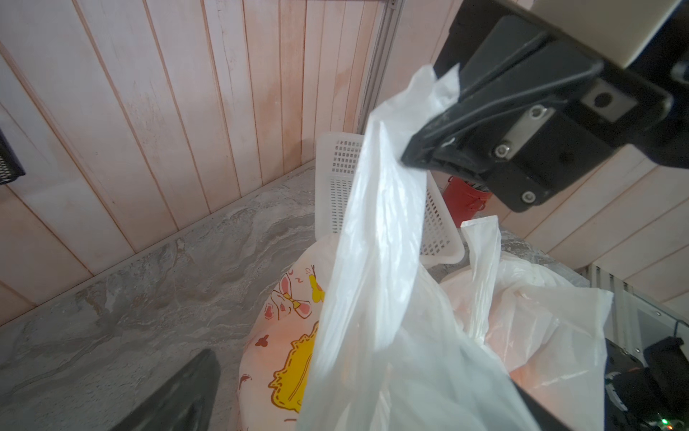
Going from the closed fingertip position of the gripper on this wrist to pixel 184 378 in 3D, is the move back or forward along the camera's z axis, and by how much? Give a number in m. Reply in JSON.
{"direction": "back", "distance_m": 0.018}

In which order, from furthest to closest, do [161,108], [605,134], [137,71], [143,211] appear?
[143,211] → [161,108] → [137,71] → [605,134]

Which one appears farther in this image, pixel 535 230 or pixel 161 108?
pixel 535 230

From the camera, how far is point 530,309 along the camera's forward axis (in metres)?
0.338

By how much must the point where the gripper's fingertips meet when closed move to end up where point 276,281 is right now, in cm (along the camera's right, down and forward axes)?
(-11.2, 5.1, 33.9)

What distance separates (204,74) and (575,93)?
0.457 meters

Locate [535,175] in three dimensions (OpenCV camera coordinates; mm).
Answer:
(104, -22, 127)

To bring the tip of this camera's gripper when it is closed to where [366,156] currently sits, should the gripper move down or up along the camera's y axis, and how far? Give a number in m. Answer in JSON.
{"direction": "up", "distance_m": 0.073}

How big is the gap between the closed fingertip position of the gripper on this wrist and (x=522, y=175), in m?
0.125

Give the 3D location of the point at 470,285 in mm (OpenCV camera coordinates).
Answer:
(168, 77, 304)

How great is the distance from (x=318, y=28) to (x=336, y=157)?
25.1cm

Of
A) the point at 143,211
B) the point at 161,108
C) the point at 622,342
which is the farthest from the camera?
the point at 622,342

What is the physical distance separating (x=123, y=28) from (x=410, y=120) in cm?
39.8

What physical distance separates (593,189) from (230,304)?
0.796m

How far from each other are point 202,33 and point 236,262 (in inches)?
13.50

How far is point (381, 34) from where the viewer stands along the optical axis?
64.2cm

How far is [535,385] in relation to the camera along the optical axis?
1.034 feet

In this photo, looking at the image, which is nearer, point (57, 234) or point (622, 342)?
point (57, 234)

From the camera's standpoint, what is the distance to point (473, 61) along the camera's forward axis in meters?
0.097

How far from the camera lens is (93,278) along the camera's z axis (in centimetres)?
38.8

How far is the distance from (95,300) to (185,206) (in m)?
0.191

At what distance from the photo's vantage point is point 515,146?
120mm

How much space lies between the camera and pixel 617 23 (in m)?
0.098

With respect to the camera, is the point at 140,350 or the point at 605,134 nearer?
the point at 605,134

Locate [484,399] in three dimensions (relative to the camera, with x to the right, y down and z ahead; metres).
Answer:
(0.045, 0.052, 0.074)

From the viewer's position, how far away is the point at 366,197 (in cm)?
9.1

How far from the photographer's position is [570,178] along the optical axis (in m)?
0.120
